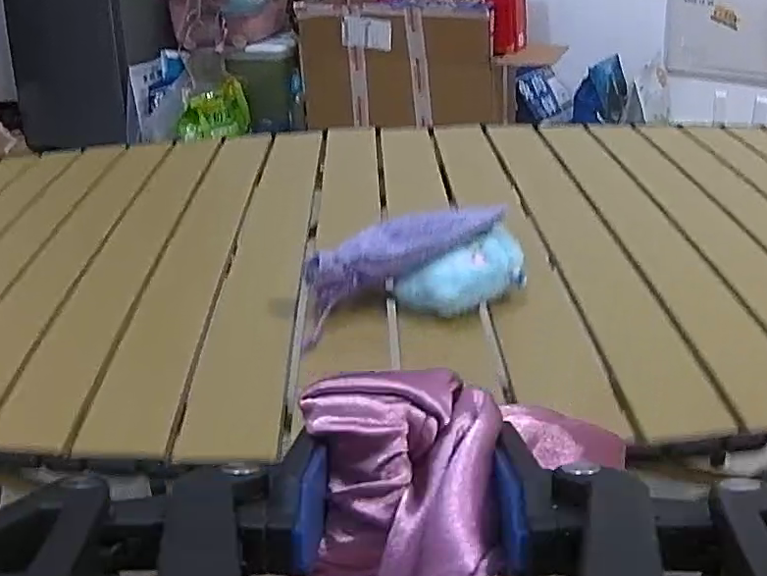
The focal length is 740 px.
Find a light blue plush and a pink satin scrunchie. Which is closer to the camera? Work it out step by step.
Light blue plush: at (485, 268), depth: about 46.0 cm
Pink satin scrunchie: at (414, 516), depth: about 13.0 cm
Compare the depths: 13.0 < 46.0
Closer to the camera: pink satin scrunchie
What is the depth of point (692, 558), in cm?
9.2
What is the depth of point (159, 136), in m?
2.027
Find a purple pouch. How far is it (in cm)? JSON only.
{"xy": [408, 241], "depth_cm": 47.0}
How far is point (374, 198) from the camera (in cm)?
64.9
